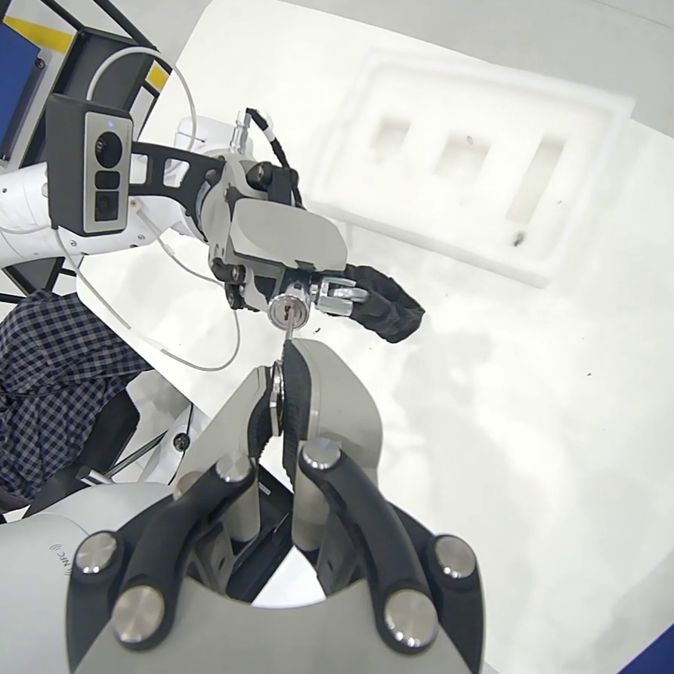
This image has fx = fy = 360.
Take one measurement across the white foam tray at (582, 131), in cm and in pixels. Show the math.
True size: about 31.3 cm
Edge pixels: (340, 111), (588, 195)
Size in pixels = sqrt((588 - 340)^2 + (195 - 111)^2) = 262 px
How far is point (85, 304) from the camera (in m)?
0.674
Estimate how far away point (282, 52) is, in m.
0.523
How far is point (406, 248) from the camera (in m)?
0.464
